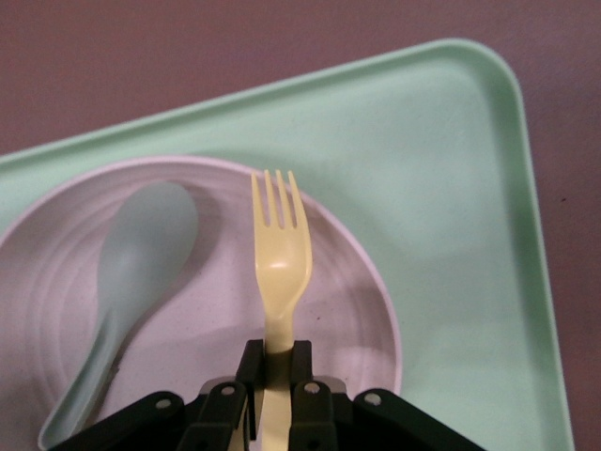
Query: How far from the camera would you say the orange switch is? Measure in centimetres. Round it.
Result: I don't see any orange switch in this image.
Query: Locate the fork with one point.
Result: (278, 262)
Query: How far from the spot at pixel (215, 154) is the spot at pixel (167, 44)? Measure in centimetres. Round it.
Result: 6cm
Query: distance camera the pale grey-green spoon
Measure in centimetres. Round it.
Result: 16cm
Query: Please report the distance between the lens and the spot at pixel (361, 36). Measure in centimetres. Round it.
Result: 17cm
